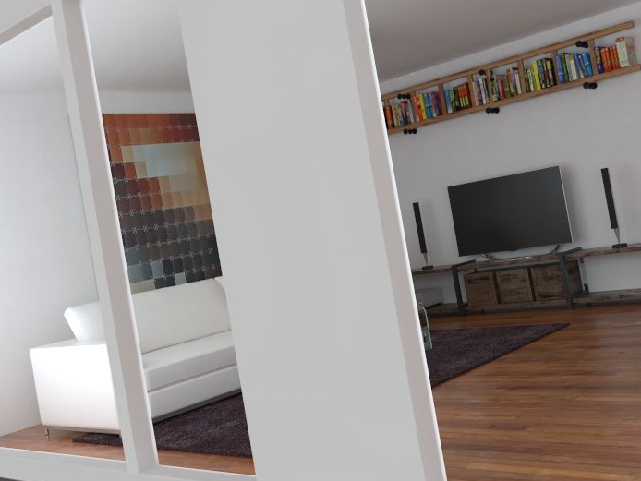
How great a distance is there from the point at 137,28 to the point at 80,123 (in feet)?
5.78

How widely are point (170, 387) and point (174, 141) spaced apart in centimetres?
273

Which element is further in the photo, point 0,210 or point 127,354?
point 0,210

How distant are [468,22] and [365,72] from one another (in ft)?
13.9

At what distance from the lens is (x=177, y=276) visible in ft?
23.7

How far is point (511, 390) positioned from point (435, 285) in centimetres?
398

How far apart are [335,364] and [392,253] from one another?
0.45m

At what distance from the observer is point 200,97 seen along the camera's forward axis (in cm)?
302

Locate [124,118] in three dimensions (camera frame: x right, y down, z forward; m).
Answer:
(-1.67, -1.04, 7.01)

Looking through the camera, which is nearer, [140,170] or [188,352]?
[188,352]

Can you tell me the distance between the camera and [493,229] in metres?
7.76

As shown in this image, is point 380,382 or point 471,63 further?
point 471,63

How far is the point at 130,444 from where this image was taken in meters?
3.62

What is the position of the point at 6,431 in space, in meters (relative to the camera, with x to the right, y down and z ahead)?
(-2.25, 1.37, 6.05)

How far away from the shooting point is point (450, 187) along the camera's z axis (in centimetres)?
803

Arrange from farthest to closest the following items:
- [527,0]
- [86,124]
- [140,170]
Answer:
[140,170] > [527,0] > [86,124]

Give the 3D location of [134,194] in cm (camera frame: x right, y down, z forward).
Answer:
(-157, -39, 701)

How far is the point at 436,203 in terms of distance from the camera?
8.41m

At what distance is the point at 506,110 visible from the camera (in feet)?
25.3

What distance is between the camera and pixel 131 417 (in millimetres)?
3609

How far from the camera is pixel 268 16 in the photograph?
273 centimetres

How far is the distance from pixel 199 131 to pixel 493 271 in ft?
16.9

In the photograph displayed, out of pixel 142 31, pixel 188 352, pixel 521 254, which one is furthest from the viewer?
pixel 521 254
